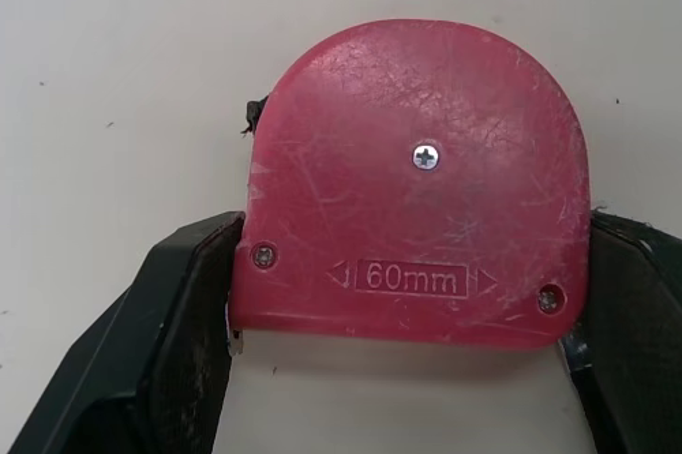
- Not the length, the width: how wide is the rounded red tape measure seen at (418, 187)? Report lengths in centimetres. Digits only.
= 5.5
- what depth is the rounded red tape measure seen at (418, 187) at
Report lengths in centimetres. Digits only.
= 8.6
